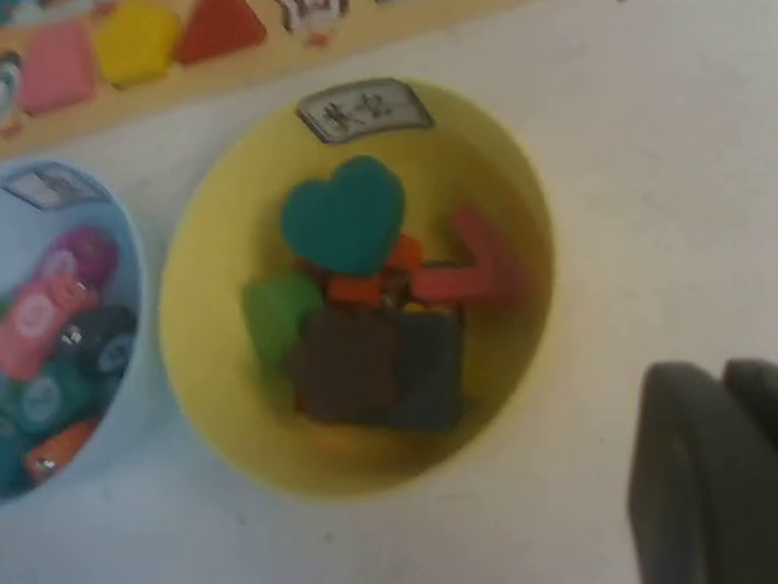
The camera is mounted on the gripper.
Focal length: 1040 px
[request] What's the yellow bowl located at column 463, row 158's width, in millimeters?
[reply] 125 mm, roughly.
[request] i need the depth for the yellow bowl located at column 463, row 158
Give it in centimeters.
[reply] 32.8 cm from the camera.
